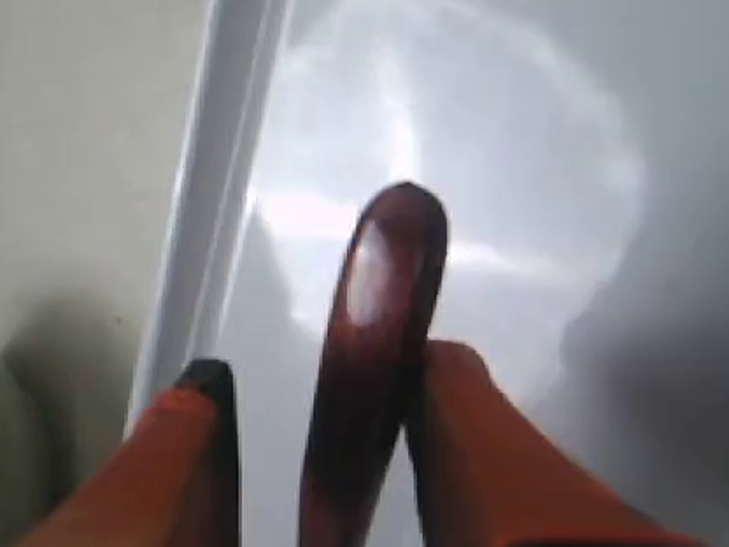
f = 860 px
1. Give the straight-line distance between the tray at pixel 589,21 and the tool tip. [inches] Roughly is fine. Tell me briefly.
The tray at pixel 589,21 lies roughly 3in from the fingertips.
